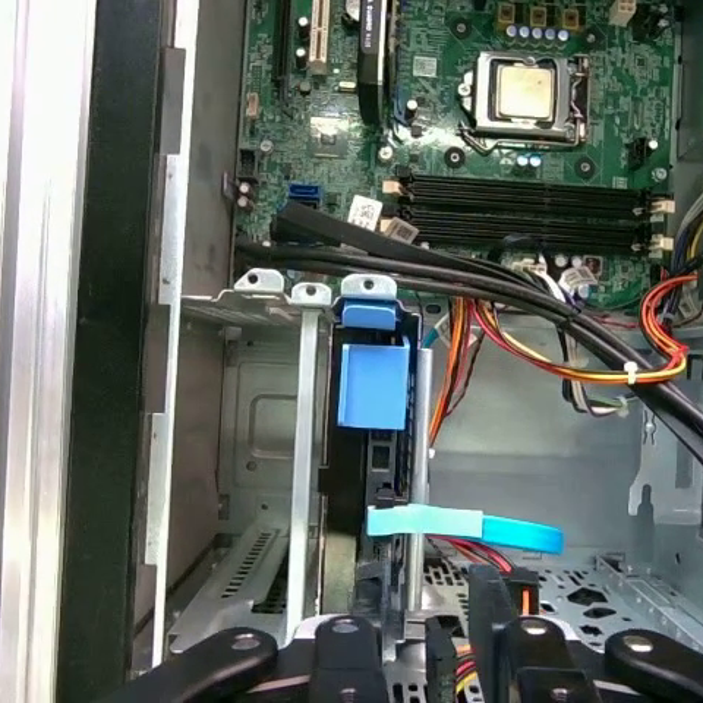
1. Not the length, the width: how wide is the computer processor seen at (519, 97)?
To fit around the computer processor seen at (519, 97), the fingers should spread 5.1 cm.
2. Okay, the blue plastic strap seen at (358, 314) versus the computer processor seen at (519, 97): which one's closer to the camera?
Out of the blue plastic strap seen at (358, 314) and the computer processor seen at (519, 97), closest to the camera is the blue plastic strap.
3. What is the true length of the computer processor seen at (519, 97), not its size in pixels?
At full length, the computer processor seen at (519, 97) measures close to 7.3 cm.
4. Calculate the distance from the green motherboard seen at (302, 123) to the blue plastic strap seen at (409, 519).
The 3D distance between the green motherboard seen at (302, 123) and the blue plastic strap seen at (409, 519) comes to 24.0 cm.
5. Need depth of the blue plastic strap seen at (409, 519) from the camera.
The range from the camera to the blue plastic strap seen at (409, 519) is 17.4 cm.
